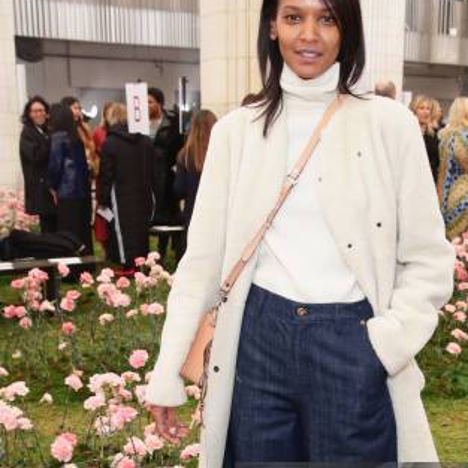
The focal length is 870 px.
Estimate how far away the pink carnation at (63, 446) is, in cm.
336.3
